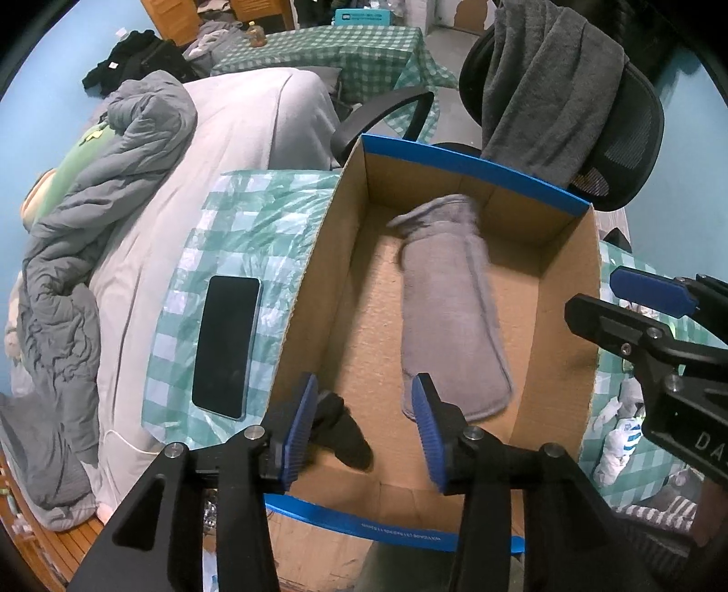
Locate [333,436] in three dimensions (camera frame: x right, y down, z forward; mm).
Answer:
(-27, 120, 240)

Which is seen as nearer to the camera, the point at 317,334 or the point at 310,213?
the point at 317,334

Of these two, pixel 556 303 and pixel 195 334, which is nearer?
pixel 556 303

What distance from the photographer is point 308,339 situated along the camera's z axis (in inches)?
8.80

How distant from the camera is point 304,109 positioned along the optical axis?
800 millimetres

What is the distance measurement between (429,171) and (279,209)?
192 millimetres

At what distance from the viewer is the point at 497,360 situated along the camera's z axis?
0.246m

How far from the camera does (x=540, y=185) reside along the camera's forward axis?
0.192m

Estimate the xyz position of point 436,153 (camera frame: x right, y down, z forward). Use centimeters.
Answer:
(6.3, -13.1, 20.7)

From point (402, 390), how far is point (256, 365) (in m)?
0.158

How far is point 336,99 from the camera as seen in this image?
108.4 cm

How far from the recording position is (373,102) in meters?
0.452

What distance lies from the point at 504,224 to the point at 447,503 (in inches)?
11.71

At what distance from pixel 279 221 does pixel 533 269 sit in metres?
0.312

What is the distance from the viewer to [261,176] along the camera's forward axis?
34.2cm

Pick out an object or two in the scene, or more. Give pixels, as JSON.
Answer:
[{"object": "cardboard box", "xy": [564, 319]}]

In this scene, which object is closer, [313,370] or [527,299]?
[313,370]

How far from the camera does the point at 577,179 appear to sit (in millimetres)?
439
